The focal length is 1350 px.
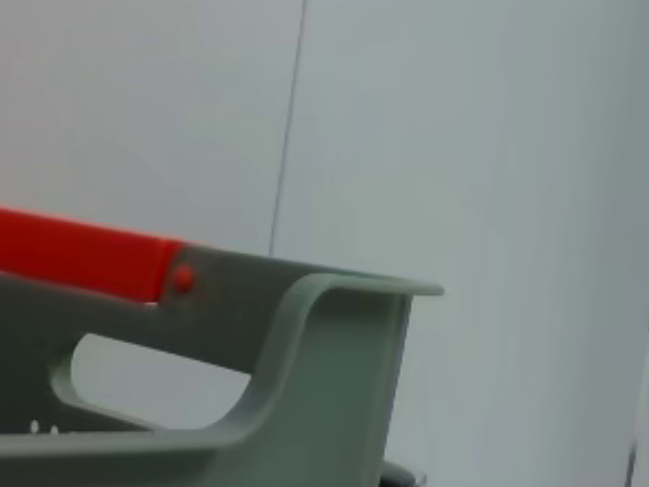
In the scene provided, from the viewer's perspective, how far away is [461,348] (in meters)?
0.805

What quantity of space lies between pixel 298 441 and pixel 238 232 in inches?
13.69

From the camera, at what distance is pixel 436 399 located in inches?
31.22

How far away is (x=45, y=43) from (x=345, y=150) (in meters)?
0.193

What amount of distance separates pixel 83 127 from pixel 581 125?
1.272ft

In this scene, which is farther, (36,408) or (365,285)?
(36,408)

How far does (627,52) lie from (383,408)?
0.601 metres

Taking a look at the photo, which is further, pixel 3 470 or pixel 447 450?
pixel 447 450

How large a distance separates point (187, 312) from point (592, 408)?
536 millimetres

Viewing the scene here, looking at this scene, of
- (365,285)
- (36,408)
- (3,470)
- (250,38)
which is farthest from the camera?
(250,38)

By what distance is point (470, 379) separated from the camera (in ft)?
2.672

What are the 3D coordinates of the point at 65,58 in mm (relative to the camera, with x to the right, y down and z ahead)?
(-109, -78, 575)

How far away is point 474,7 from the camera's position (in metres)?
0.772

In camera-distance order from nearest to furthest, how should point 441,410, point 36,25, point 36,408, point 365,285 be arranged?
point 365,285, point 36,408, point 36,25, point 441,410

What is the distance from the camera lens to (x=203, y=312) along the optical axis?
1.445ft

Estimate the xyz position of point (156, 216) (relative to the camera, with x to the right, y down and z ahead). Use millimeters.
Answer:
(-77, -12, 622)

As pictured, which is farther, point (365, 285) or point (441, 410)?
point (441, 410)

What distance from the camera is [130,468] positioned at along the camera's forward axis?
0.277m

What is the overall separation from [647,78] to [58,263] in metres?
0.545

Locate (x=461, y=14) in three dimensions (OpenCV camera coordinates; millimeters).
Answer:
(76, -128, 763)

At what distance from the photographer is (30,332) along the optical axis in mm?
491

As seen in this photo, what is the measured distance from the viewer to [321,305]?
314 mm

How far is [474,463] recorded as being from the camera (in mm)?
830
